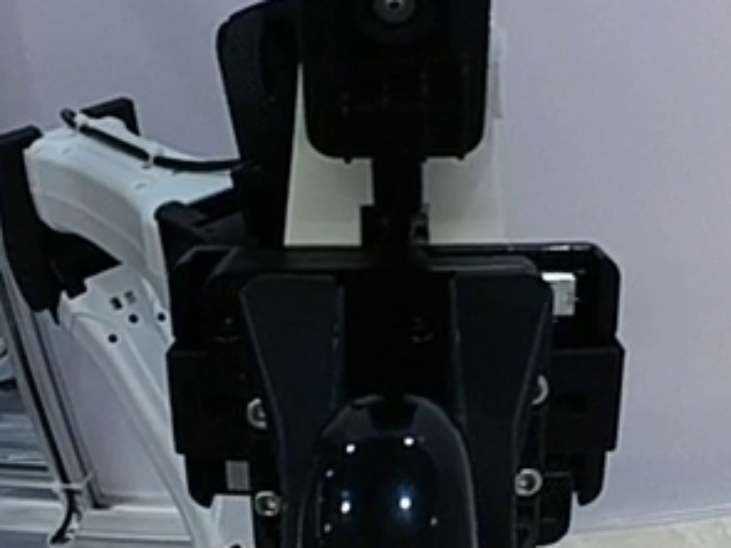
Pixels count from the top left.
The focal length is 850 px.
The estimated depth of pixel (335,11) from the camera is 145 millimetres.
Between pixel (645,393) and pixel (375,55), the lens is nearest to pixel (375,55).
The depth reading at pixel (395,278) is 171 millimetres.
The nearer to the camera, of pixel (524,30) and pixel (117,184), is pixel (117,184).
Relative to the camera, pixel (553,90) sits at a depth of 564 millimetres.
